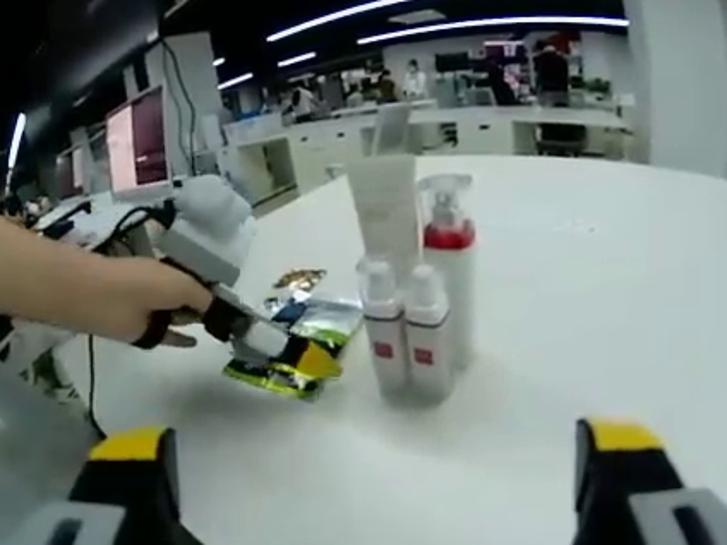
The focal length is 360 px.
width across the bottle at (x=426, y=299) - 30 millimetres
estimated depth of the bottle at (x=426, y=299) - 240 millimetres
